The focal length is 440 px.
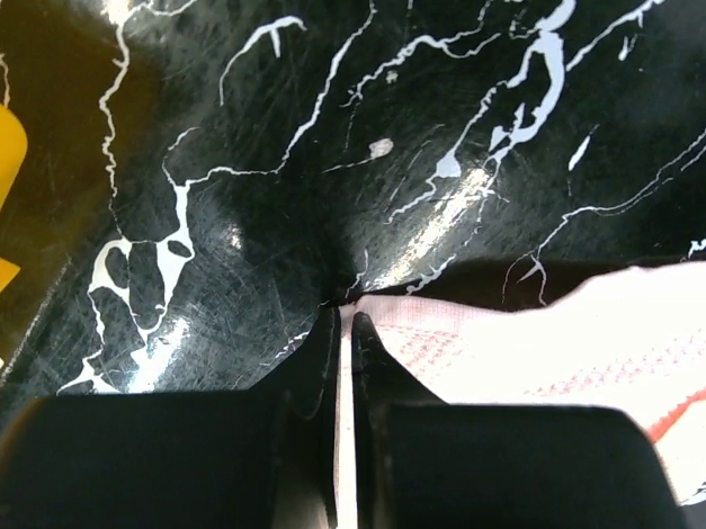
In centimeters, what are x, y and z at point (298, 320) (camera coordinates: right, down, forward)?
(-1.8, 1.9, 15.0)

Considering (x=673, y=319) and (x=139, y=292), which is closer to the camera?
(x=139, y=292)

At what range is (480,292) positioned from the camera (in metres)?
0.15

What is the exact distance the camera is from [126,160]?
11.4 cm

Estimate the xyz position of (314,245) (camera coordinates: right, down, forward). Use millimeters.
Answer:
(-12, -6, 135)

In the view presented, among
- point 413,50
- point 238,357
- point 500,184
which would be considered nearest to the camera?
point 413,50

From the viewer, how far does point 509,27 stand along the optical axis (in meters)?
0.11

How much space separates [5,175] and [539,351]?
0.583 feet

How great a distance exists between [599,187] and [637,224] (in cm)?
2.3

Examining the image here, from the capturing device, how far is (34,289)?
131 mm

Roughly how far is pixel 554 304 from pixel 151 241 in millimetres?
139

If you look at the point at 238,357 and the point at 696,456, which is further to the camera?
the point at 696,456

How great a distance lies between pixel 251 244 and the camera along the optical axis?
5.20 inches

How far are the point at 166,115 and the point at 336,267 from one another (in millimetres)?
64

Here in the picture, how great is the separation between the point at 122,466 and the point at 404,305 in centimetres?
12.5

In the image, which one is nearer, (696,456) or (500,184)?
(500,184)

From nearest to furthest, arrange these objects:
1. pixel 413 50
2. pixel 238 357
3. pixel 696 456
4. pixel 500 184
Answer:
pixel 413 50 < pixel 500 184 < pixel 238 357 < pixel 696 456

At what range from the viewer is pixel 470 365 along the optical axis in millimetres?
170

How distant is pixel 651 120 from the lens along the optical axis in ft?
0.41

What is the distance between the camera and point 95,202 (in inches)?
4.68

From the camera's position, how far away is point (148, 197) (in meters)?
0.12

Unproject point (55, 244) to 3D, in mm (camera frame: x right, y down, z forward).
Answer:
(-85, -6, 124)

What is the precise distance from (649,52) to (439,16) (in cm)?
5.9
